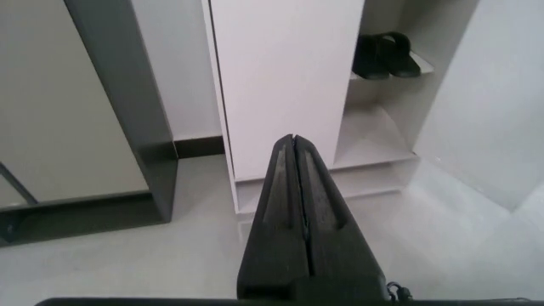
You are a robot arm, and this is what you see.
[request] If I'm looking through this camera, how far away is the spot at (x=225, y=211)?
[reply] 69.8 cm or so.
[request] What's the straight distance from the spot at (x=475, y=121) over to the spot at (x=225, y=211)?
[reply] ~56.9 cm
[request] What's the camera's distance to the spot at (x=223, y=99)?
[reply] It's about 48.1 cm away.
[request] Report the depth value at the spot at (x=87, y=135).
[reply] I'd estimate 47.7 cm.
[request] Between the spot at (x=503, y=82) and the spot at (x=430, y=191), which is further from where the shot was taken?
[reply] The spot at (x=430, y=191), by depth.
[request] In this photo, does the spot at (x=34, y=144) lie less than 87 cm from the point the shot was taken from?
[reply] Yes.
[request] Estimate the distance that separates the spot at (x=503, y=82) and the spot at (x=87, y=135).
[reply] approx 71.3 cm
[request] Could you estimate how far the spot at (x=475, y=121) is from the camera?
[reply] Approximately 51.8 cm.
